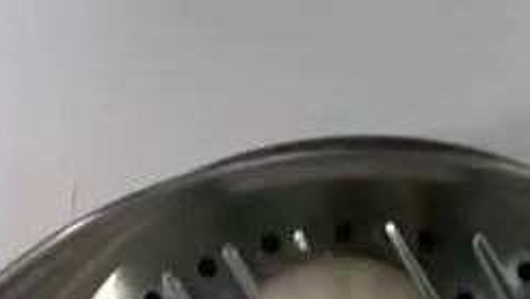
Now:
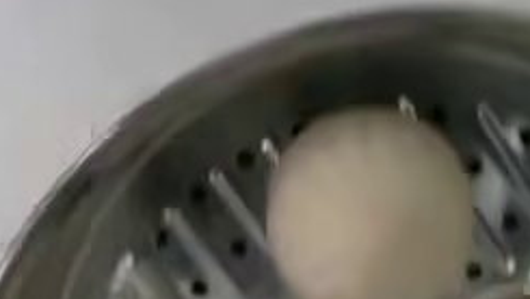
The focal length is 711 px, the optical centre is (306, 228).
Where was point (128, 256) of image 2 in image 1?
out of view
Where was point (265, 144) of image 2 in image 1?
[228, 250]
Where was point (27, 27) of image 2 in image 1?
[17, 83]
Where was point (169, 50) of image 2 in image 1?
[162, 120]
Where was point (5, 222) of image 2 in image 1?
out of view
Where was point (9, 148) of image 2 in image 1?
out of view
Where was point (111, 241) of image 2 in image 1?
out of view
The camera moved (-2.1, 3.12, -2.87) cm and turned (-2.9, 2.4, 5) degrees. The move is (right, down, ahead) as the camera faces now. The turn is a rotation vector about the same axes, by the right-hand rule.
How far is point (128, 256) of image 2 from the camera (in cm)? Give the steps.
Same point in image 1: out of view, so can't triangulate
Depth by eye ≈ 27.7 cm
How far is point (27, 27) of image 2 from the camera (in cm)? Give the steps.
Same point in image 1: (17, 83)
Lens distortion: small
Without the rotation = (17, 83) rotated by (2.9, -2.4, -5) degrees = (-35, 70)
Parallax in x = -35 − 27 = -62 px
Pixels from centre = -35 − 306 = -341 px
Depth = (focal length × move right − pixels from centre × move ahead) ÷ parallax = (711 × (-2.1) − (-341) × (-2.87)) ÷ (-62) = (-1493.1 − 978.67) ÷ (-62) = -2471.77 ÷ (-62) = 39.9 cm
